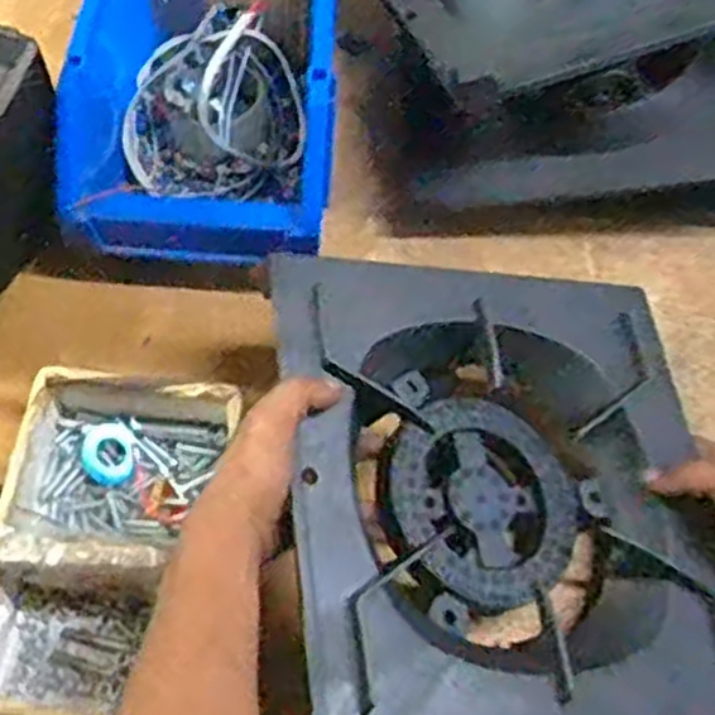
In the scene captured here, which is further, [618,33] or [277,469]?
[618,33]

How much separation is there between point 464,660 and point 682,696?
13.3 cm

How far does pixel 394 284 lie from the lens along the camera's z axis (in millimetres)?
644

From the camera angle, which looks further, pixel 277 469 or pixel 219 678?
pixel 277 469

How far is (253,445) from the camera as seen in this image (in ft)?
1.81

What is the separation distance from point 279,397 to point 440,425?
0.14 metres

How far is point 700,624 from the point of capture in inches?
24.46

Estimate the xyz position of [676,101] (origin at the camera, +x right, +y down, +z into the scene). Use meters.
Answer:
(0.244, -0.199, 0.732)

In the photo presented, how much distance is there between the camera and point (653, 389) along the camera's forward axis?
684 mm

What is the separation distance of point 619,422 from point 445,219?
0.22 meters

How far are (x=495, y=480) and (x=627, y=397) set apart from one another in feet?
0.36

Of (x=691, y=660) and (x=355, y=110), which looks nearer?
(x=691, y=660)

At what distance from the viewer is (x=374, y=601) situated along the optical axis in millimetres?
546

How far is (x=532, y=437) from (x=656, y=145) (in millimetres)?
255

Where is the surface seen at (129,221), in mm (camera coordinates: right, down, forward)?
(-171, -101, 678)

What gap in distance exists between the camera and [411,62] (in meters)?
0.74

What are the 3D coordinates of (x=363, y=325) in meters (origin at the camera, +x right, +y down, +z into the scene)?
(0.003, -0.022, 0.618)

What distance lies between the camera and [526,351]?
66.9 cm

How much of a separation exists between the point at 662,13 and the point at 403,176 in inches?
9.15

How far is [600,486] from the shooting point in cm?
66.8

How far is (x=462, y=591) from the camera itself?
609 millimetres

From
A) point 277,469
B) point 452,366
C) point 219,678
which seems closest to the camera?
point 219,678

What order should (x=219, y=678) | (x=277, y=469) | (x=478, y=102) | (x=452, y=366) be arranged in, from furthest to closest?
(x=478, y=102), (x=452, y=366), (x=277, y=469), (x=219, y=678)
